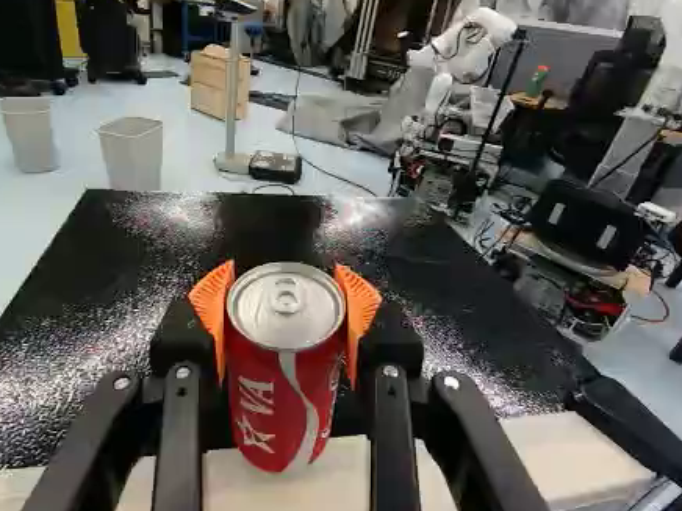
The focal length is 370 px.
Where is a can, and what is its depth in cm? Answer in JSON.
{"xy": [283, 350], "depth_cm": 15.7}
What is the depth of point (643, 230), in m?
1.171
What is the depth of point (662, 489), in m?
0.229
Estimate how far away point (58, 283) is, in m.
0.333
